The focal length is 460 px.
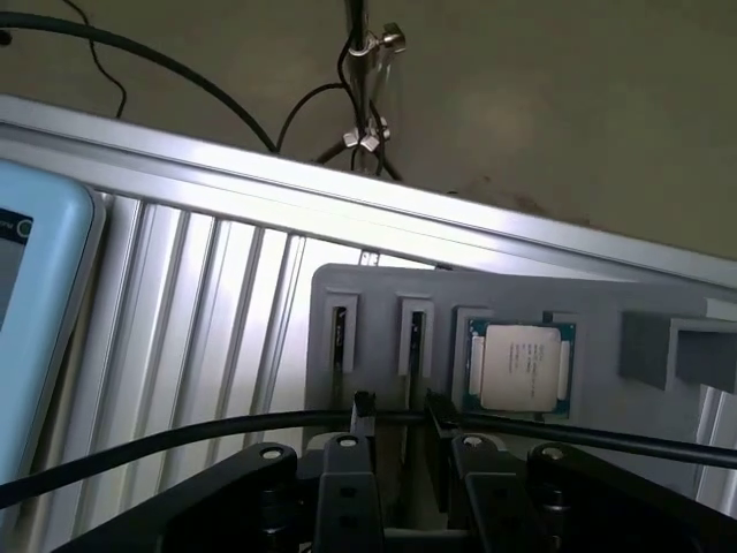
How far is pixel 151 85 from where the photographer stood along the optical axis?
1.04 meters

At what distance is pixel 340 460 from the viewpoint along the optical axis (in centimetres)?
10.4

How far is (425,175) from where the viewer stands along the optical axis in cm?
107.5

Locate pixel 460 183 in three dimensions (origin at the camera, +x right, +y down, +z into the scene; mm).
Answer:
(219, -233, 1080)

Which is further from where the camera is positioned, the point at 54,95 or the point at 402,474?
the point at 54,95

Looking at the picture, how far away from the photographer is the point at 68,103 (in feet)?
3.40

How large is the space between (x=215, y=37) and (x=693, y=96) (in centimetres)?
116.2

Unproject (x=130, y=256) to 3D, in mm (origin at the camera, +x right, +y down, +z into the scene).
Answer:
(-125, -13, 238)

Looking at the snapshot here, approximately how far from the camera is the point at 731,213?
109.1 cm

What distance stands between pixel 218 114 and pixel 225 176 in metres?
0.92

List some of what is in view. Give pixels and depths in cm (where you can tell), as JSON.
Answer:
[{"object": "square silver processor chip", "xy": [518, 366], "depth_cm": 22.1}, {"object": "black cable", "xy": [173, 432]}, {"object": "ram", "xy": [415, 343], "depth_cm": 21.6}]

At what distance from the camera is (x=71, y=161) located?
235 mm

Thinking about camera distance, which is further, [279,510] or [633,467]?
[633,467]

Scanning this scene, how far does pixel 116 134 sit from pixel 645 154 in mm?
1203

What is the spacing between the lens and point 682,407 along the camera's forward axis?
237mm

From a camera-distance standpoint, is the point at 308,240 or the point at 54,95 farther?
the point at 54,95

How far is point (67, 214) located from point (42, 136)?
0.07 meters

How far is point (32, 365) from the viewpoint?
0.650ft
